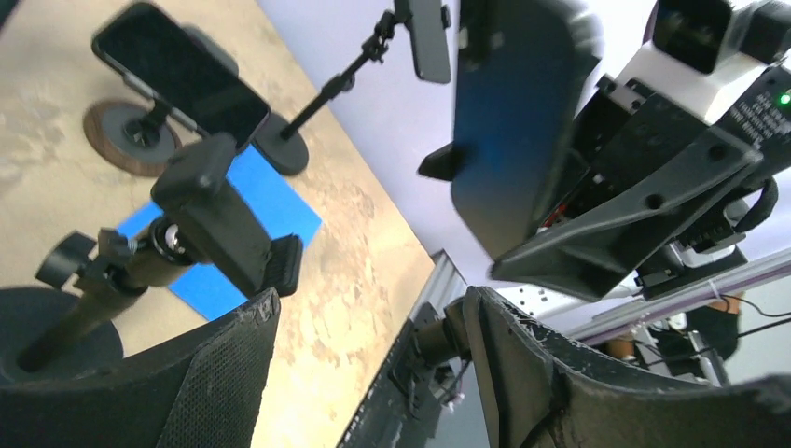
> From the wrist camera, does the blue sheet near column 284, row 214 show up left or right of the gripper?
left
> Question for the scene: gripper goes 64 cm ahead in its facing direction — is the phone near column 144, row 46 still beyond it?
nope
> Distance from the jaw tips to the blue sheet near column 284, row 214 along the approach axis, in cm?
28.5 cm
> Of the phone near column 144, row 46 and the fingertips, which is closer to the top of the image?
the phone near column 144, row 46
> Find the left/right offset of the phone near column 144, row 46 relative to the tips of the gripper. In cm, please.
left 22.3 cm
